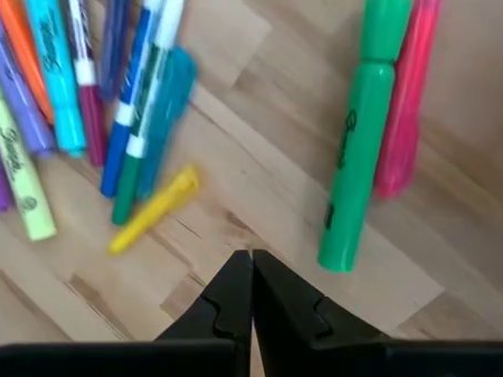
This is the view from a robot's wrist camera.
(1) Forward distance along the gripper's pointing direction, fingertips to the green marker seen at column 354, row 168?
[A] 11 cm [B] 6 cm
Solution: B
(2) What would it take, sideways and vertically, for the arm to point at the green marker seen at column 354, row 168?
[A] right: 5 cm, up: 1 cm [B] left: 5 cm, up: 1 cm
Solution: A
